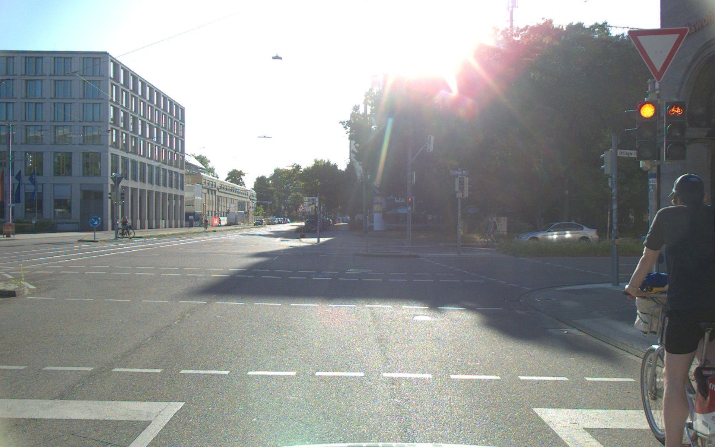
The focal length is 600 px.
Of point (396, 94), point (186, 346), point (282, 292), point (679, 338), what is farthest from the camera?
point (396, 94)

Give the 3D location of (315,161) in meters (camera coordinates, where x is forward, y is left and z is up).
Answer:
(78.27, 6.15, 7.27)

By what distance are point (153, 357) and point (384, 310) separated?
15.4 ft

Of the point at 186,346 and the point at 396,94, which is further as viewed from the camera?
the point at 396,94

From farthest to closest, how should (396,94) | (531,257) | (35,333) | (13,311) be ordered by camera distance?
(396,94)
(531,257)
(13,311)
(35,333)

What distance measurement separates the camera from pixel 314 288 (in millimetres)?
14004

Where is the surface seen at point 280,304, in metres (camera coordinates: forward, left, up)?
(11.28, 1.55, -1.50)

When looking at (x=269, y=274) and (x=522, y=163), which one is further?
(x=522, y=163)

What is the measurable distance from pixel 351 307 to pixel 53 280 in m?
7.87

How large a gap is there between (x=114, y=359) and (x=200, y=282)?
8.02 m

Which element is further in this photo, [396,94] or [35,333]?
[396,94]

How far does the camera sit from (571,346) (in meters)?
7.98

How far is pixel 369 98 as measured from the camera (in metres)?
51.5

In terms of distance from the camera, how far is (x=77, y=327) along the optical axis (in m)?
8.53

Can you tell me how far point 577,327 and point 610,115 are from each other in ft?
141

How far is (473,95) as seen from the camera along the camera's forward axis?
43047 millimetres

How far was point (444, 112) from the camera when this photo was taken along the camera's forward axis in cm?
5416

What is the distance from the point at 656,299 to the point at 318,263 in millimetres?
17261

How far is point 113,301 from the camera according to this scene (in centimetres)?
1104

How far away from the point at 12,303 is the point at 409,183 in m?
31.7

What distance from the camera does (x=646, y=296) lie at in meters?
4.30

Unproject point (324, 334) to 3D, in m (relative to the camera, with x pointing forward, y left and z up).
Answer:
(8.44, 0.55, -1.54)

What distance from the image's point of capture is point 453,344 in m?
7.91
